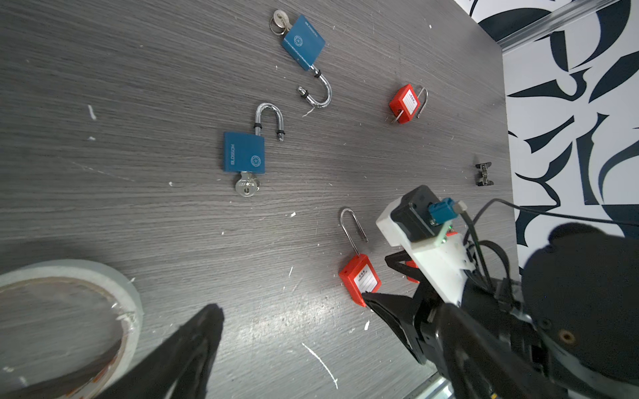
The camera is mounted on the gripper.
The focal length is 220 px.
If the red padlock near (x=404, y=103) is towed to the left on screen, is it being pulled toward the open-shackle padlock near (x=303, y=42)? yes
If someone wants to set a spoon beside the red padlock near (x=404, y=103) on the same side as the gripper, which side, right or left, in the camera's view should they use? left
